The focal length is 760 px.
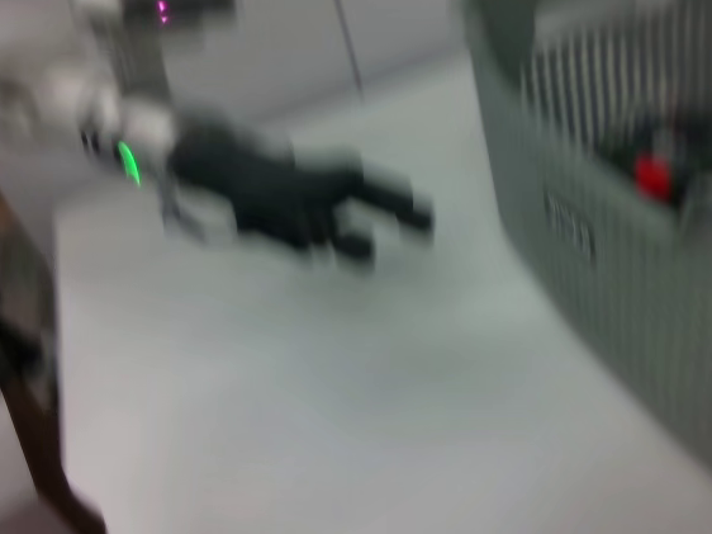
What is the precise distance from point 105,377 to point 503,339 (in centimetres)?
27.3

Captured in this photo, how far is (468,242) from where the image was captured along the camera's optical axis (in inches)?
21.75

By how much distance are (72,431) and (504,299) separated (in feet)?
0.961

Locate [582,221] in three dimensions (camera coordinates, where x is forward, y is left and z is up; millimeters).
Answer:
(398, -118, 24)

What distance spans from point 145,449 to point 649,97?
1.500ft

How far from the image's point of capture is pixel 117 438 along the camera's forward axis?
1.607 feet

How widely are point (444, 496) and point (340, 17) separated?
0.597 metres

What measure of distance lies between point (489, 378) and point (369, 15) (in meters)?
0.531

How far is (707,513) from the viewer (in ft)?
1.182

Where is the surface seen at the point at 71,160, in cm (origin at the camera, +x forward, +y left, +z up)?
(82.5, 30.0, 11.2)

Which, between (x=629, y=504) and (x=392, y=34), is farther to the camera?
(x=392, y=34)

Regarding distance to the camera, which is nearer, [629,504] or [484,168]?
[629,504]

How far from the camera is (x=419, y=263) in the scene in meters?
0.548

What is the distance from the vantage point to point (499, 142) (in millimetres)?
480

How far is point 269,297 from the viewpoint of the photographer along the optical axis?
0.558 meters

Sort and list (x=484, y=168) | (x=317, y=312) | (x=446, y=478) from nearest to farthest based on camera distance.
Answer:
(x=446, y=478), (x=317, y=312), (x=484, y=168)

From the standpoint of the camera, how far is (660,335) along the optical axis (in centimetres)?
36.5

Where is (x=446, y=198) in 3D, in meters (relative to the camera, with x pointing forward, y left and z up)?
(0.598, -0.071, 0.054)

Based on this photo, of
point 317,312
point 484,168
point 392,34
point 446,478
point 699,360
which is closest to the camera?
point 699,360

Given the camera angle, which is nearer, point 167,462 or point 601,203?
point 601,203

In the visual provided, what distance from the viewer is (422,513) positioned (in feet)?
1.303

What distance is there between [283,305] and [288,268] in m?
0.041

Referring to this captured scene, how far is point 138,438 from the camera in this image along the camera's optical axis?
1.593 ft
